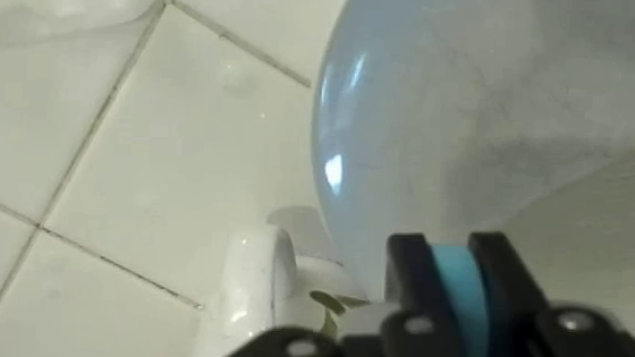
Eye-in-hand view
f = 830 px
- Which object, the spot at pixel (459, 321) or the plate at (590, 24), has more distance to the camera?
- The plate at (590, 24), I'd say.
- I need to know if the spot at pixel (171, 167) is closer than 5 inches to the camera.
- nope
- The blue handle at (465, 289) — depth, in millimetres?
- Maybe 152 millimetres.
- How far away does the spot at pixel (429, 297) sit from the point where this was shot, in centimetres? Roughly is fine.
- Its depth is about 14 centimetres.
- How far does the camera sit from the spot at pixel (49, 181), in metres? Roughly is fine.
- That's 0.32 metres.
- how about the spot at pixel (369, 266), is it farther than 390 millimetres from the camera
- nope
